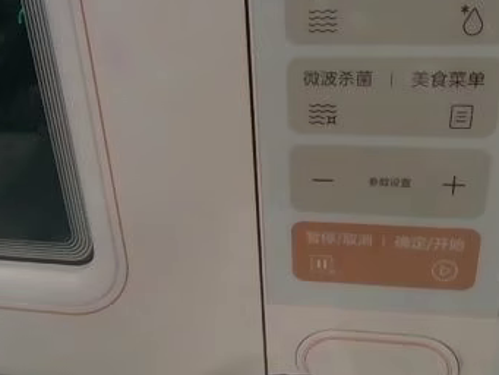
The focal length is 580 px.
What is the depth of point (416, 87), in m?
0.159
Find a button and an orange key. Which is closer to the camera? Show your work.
Button: at (376, 364), depth ≈ 20.6 cm
Orange key: at (385, 255), depth ≈ 18.5 cm
Depths: 18.5 < 20.6
Closer to the camera: orange key
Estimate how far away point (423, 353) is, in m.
0.201
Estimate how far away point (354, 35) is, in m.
0.156
